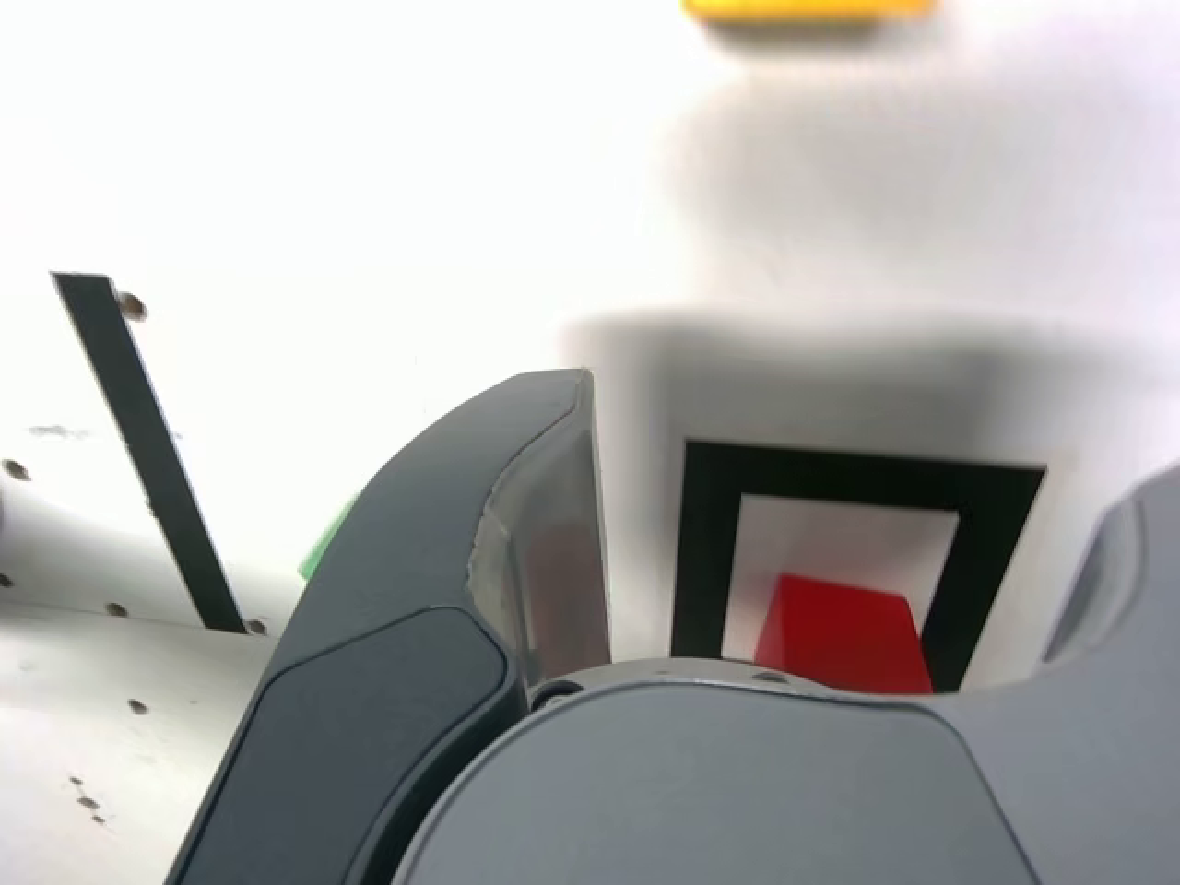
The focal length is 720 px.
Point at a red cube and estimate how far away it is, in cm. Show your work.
Pixel: (845, 631)
Opposite edges: (765, 622), (920, 650)
Size in pixels = √((920 − 765)² + (650 − 622)²) = 158 px
Real size ≈ 4.4 cm
Depth = focal length × real size ÷ size in pixels = 720 × 4.4 ÷ 158 = 20.1 cm
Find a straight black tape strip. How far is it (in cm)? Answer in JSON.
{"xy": [148, 454], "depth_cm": 24.7}
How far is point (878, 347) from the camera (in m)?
0.184
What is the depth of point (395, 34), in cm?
16.4
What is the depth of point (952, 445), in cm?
19.4
